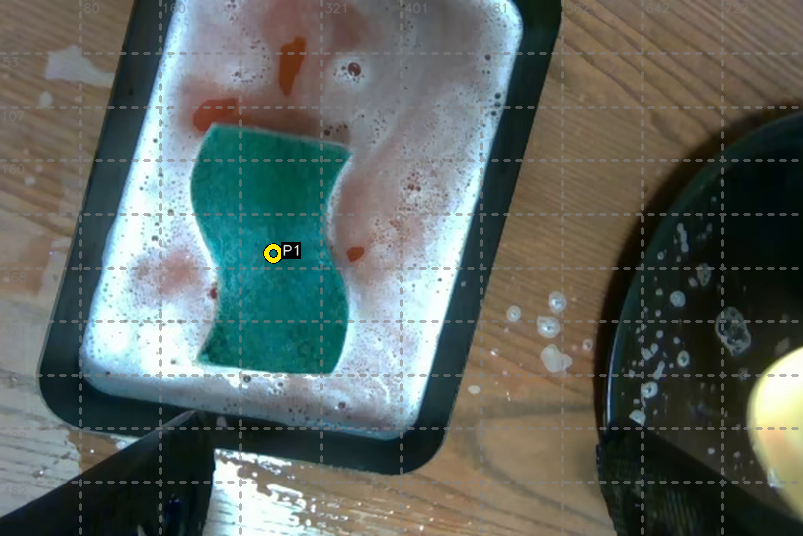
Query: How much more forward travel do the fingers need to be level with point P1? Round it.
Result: approximately 13 centimeters
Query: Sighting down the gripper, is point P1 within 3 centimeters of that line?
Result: no
